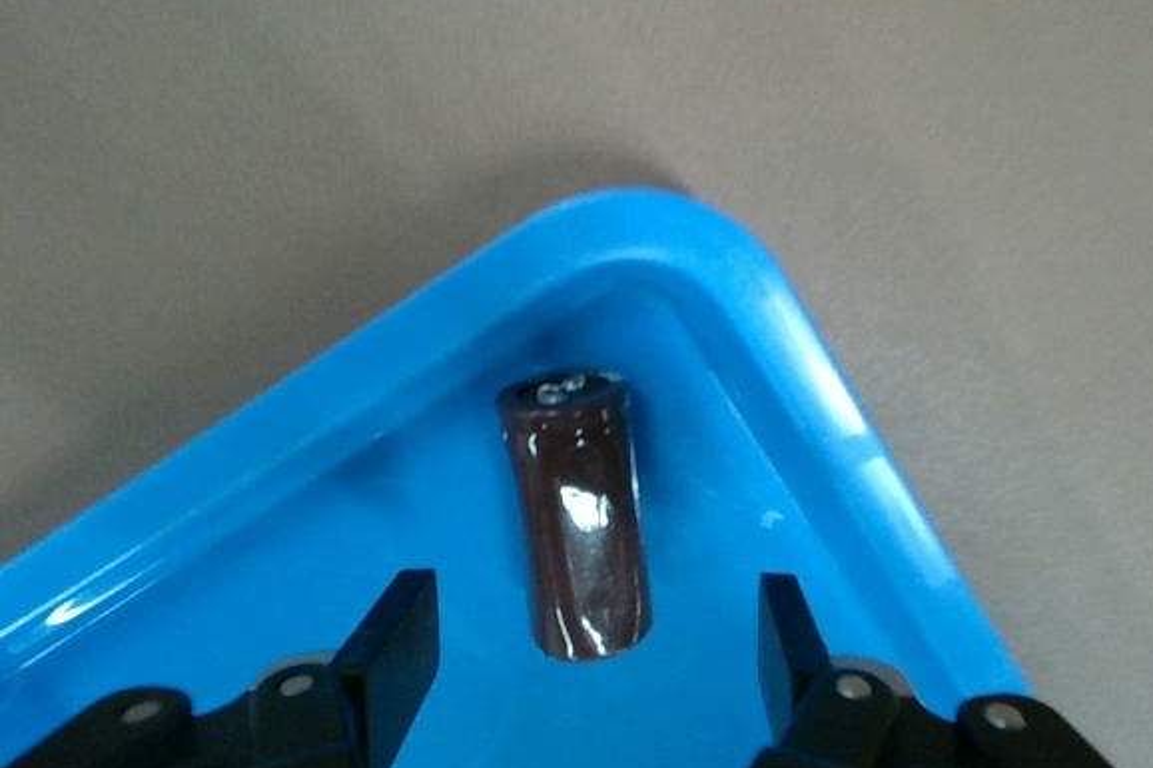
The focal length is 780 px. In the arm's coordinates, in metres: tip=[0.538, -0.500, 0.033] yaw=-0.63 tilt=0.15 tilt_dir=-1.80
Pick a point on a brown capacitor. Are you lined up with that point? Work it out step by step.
Brown capacitor: pixel (579, 511)
Where the gripper would land: (596, 608)
Error right in the picture ≈ -0.003 m
Error up in the picture ≈ 0.023 m
Picture right, in the arm's axes = (cos(yaw), sin(yaw)) = (cos(-0.63), sin(-0.63)) = (0.808, -0.589)
Picture up, in the arm's axes = (-sin(yaw), cos(yaw)) = (0.589, 0.808)
Move = error right * picture right + error up * picture up = -0.003 * (0.808, -0.589) + 0.023 * (0.589, 0.808) = (0.011, 0.020) m
New position = tip + move = (0.538, -0.500) + (0.011, 0.020) = (0.549, -0.480) m
Length of the move = sqrt(0.011^2 + 0.020^2) = 0.023 m
Lined up (within 0.02 m)? 0.023 >= 0.02, so no
